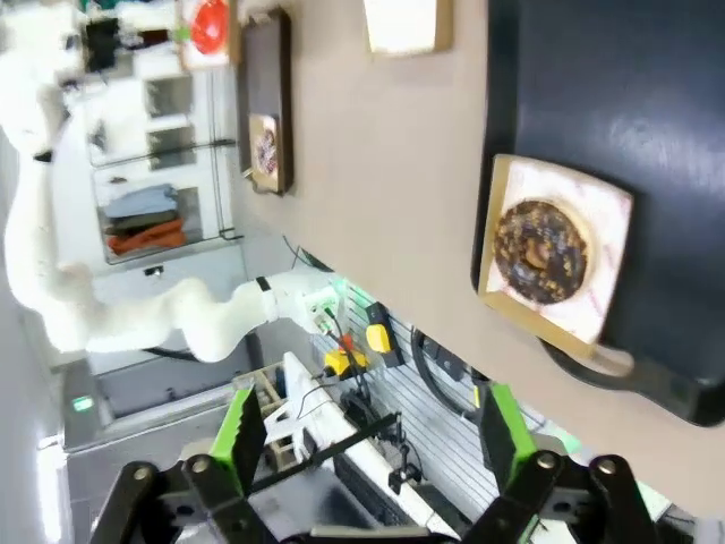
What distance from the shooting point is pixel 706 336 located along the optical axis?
0.237 meters

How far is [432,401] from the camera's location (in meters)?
0.816

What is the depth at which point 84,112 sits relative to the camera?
9.909 ft

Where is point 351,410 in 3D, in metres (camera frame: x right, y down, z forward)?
(-0.043, 0.345, 1.061)

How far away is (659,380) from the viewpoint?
270mm

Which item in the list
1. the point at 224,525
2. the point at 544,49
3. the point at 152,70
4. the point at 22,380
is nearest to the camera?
the point at 224,525

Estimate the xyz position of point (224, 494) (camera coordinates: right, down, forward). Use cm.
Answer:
(-3.2, 4.8, 8.0)

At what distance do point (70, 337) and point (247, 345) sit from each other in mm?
4048

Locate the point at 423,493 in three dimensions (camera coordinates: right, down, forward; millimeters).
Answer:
(129, 497, 873)

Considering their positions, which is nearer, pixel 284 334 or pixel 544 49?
pixel 544 49

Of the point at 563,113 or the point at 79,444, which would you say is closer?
the point at 563,113

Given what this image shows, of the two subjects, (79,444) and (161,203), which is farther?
(161,203)

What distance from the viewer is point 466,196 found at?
42.5 cm

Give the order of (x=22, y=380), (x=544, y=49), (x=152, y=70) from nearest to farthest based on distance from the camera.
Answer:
(x=544, y=49) < (x=22, y=380) < (x=152, y=70)

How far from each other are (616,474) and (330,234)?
2.137 feet

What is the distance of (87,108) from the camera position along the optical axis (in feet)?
9.931

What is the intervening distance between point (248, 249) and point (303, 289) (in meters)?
3.262

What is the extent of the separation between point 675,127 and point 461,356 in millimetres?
357

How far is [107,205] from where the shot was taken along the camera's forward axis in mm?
3422

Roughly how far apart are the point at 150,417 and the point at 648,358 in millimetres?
4437

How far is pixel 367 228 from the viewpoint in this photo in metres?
0.604

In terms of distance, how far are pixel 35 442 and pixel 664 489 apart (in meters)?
3.964

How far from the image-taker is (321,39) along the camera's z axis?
0.579 m
